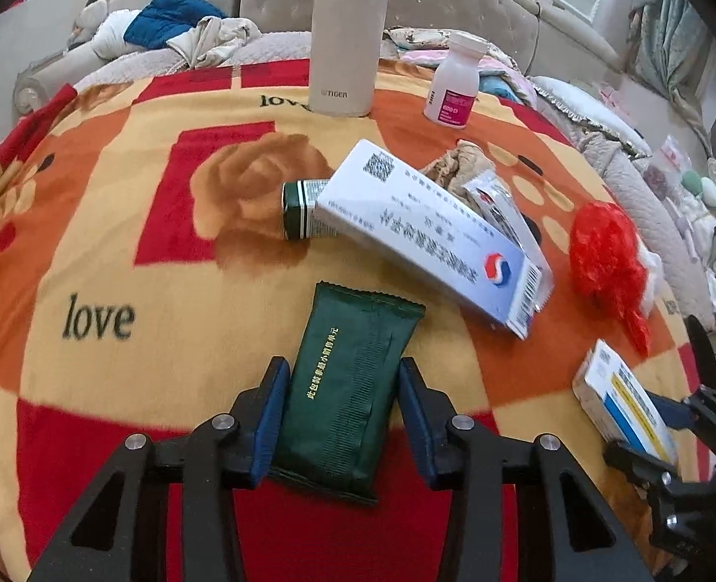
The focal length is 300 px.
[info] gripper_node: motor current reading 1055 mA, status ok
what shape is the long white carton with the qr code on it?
it's a long, thin rectangular box.
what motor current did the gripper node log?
it logged a motor current of 1055 mA.
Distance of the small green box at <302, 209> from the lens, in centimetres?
roughly 14.5 centimetres
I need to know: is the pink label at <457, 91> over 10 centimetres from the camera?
yes
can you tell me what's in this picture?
a black gripper is positioned around a packet on a colourful patterned cloth, with boxes, a bottle, a flask and a red plastic bag around it and sofas behind.
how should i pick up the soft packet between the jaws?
grip it gently by its sides so you don't crush or tear the wrapper.
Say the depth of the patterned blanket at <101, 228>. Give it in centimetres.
roughly 14.4 centimetres
